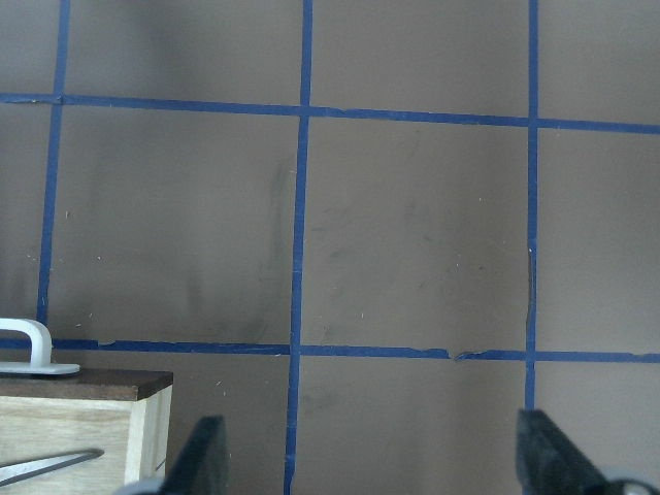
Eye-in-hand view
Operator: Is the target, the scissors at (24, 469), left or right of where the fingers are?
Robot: Pretty sure it's left.
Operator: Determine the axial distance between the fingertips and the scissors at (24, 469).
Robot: Around 6.3 in to go.
